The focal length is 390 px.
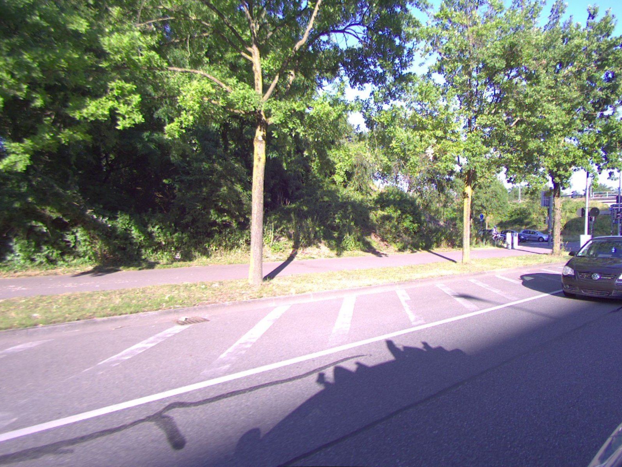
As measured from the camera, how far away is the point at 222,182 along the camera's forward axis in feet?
48.2

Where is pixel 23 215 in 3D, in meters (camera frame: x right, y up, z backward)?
(-7.87, 0.47, -10.88)

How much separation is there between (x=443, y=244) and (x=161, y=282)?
18.8 meters

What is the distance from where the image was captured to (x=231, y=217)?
594 inches

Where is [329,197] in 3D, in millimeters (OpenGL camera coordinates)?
(1104, 2012, -22548)

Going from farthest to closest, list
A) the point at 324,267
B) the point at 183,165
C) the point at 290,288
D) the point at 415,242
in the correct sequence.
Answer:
the point at 415,242 > the point at 183,165 > the point at 324,267 > the point at 290,288

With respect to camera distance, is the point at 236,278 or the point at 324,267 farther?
the point at 324,267

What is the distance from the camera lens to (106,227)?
41.4 feet

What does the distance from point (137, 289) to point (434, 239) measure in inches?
731

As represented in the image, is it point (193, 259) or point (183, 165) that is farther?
point (183, 165)

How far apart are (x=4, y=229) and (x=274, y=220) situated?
9285 mm

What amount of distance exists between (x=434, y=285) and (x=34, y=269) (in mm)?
11049

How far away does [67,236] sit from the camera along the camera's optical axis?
1209 centimetres

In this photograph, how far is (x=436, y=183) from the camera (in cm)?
3461

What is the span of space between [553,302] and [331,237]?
40.0 ft

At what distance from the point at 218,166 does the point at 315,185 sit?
9927 millimetres

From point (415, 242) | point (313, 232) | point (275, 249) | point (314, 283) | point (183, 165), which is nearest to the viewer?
point (314, 283)

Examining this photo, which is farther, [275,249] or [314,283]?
[275,249]

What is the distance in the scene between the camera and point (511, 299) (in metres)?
8.34

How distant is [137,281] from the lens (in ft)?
31.8

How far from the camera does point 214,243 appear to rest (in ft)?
48.3

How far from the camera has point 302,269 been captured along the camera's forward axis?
12571 mm

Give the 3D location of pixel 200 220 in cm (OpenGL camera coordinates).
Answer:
(-408, 46, -1443)
